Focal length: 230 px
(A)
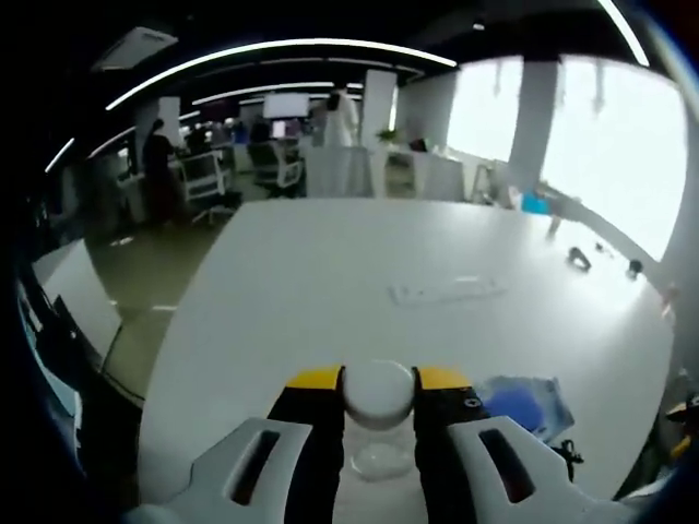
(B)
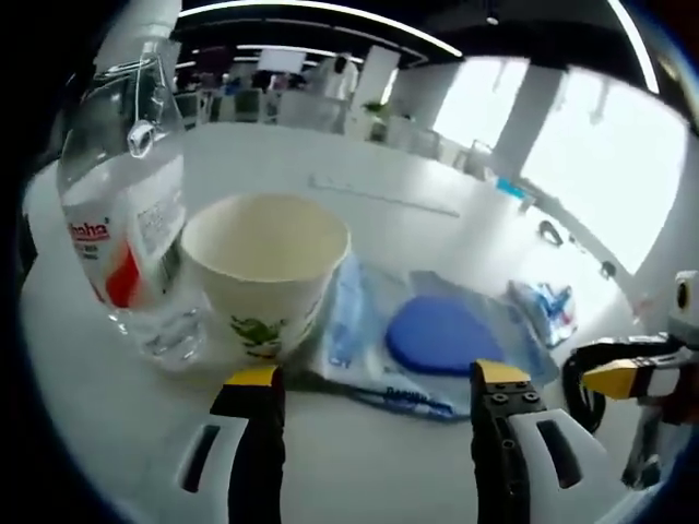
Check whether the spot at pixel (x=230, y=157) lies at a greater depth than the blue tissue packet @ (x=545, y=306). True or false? true
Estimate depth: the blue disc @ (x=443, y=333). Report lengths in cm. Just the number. 16.8
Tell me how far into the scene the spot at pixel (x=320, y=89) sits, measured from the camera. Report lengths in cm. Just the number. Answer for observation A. 397.7
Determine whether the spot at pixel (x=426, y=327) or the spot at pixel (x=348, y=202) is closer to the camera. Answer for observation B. spot at pixel (x=426, y=327)
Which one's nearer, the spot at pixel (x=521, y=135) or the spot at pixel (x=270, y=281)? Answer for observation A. spot at pixel (x=270, y=281)
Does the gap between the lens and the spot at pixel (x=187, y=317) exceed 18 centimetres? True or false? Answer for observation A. true
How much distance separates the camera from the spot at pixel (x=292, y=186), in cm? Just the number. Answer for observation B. 31.6
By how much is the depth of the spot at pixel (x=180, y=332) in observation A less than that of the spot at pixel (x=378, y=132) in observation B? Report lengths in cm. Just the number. 281.2
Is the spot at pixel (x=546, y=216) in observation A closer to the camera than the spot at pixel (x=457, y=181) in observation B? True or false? false
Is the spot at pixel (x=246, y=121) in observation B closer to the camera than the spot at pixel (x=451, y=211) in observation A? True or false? false
